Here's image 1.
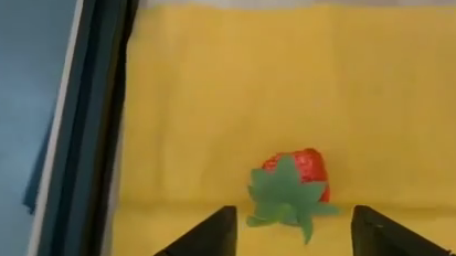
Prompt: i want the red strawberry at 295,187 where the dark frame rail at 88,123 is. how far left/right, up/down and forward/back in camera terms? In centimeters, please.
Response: 10.0 to the left, 3.0 up and 2.4 forward

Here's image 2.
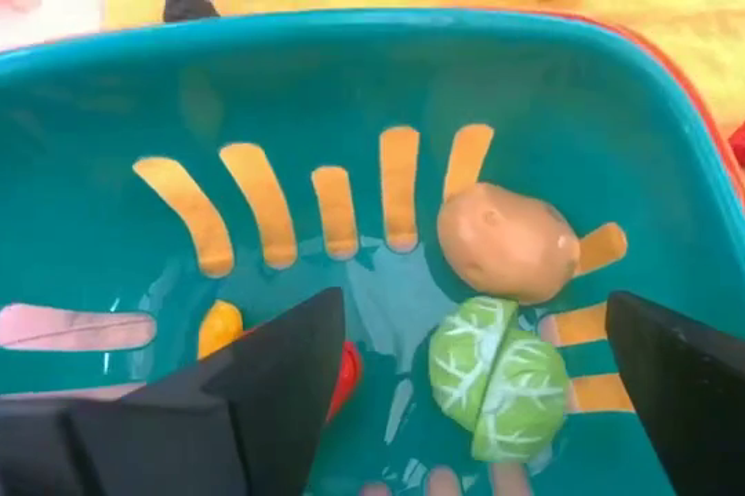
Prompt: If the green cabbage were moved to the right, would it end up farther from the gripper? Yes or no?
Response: yes

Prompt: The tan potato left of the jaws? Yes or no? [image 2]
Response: no

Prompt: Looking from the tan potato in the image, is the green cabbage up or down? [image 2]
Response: down

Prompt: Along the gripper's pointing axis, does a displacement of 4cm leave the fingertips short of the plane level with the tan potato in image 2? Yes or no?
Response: yes

